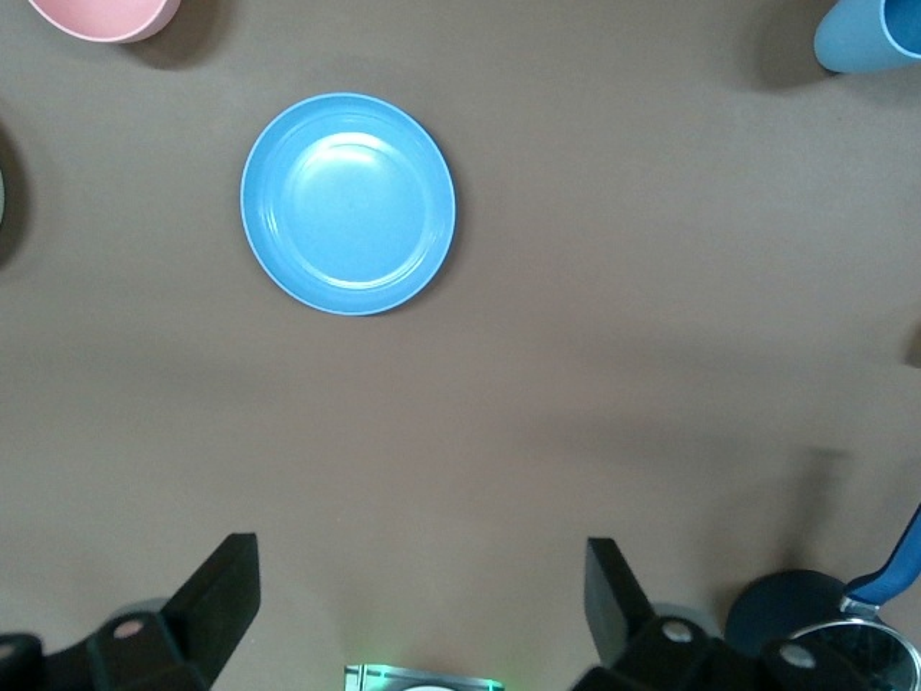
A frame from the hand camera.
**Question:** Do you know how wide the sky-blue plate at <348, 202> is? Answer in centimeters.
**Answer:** 20.0 cm.

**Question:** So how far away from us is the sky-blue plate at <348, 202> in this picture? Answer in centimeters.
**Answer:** 52.3 cm.

